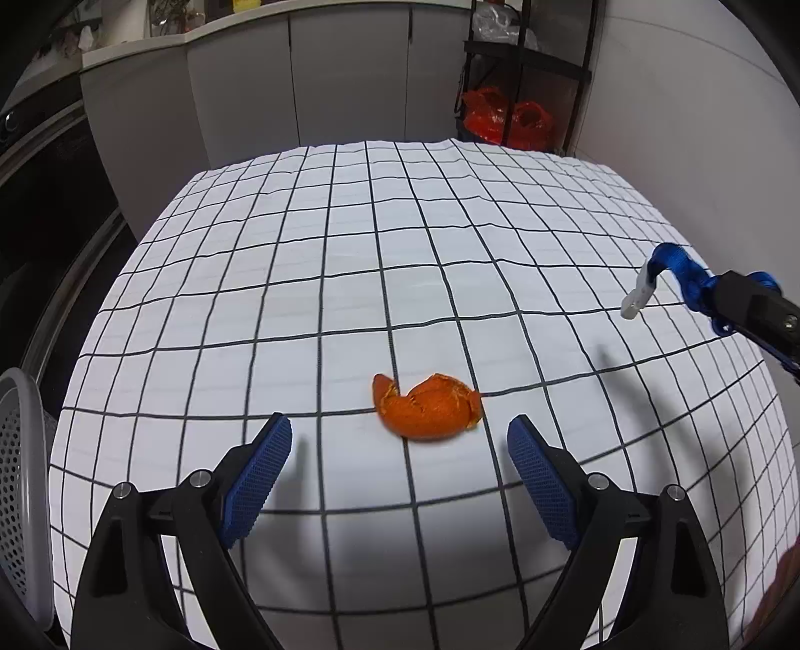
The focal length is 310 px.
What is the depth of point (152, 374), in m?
0.143
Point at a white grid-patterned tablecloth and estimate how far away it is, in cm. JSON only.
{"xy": [350, 260], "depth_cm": 20.3}
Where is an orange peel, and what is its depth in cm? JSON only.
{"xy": [426, 411], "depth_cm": 12.1}
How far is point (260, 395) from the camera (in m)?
0.142
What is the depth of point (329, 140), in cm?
84.9
